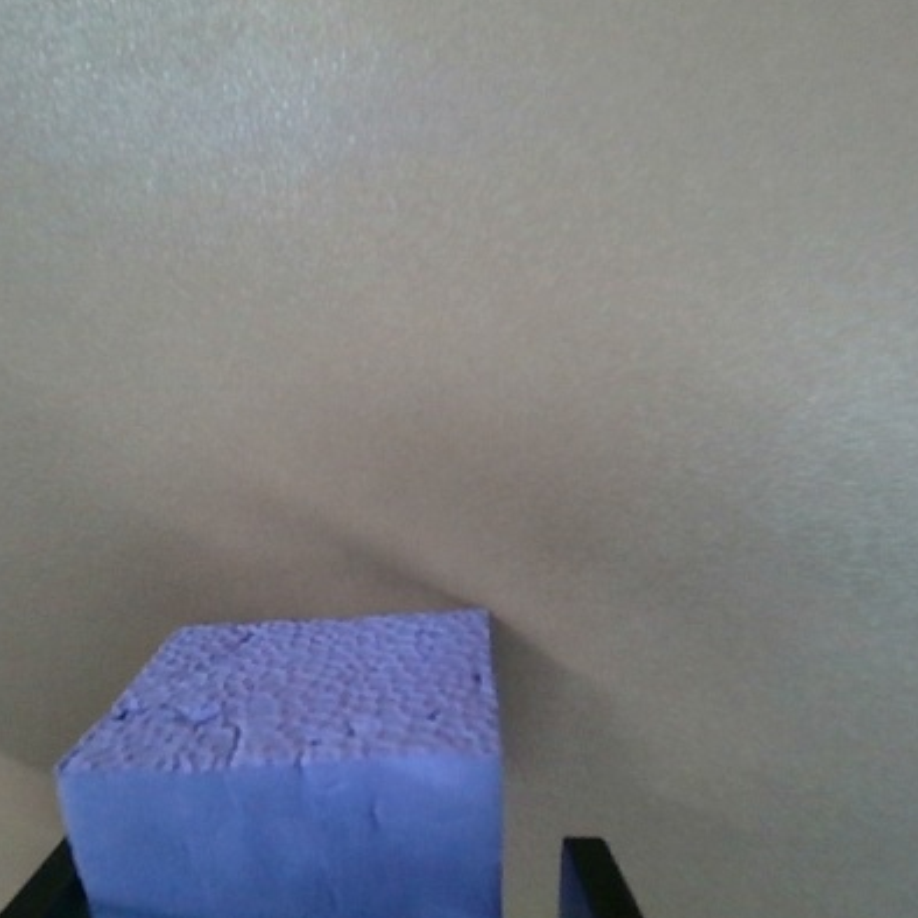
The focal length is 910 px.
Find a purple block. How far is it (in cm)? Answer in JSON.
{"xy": [280, 804], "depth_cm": 12.2}
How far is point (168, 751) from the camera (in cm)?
12.7
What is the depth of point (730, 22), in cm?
14.3
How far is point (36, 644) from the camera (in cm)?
18.2
